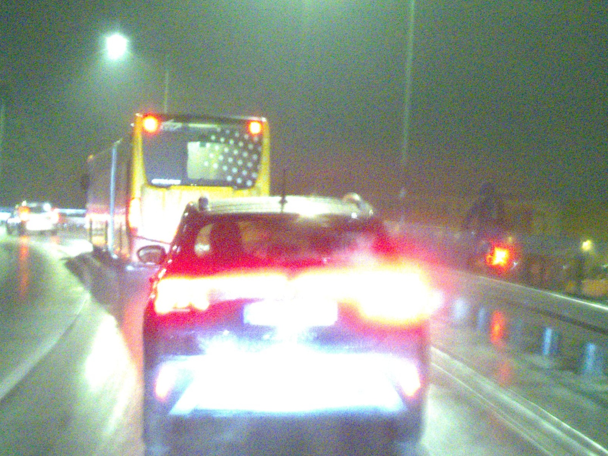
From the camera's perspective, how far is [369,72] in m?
7.08

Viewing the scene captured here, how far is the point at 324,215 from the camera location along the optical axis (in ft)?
23.8

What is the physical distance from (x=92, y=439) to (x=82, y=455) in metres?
0.67

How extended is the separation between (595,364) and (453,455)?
405 centimetres

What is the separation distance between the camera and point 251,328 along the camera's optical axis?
7015 mm

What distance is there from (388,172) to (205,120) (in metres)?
16.1

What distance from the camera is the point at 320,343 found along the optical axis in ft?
23.2

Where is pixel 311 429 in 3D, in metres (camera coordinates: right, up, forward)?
(0.04, -1.07, 7.04)

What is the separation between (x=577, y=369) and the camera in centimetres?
1124

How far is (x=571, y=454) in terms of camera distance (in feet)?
25.7

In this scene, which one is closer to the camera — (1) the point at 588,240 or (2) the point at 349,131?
(2) the point at 349,131

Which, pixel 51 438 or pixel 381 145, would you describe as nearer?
pixel 381 145

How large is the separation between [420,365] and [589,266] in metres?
13.2

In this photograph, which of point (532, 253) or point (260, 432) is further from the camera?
point (532, 253)

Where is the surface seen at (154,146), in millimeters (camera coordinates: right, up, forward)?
(-2593, 1408, 22874)

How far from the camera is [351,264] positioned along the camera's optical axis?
23.4 ft

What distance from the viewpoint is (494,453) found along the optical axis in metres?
7.61

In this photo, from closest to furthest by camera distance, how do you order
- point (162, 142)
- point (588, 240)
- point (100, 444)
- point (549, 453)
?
1. point (100, 444)
2. point (549, 453)
3. point (588, 240)
4. point (162, 142)

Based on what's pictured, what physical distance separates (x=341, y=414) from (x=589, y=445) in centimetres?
191

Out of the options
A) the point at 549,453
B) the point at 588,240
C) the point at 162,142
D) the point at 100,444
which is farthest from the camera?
the point at 162,142

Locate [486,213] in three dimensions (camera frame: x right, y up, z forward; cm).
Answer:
(292, 23, 2111)

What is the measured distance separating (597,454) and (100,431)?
3.09 meters

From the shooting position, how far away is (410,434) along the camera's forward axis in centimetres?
708
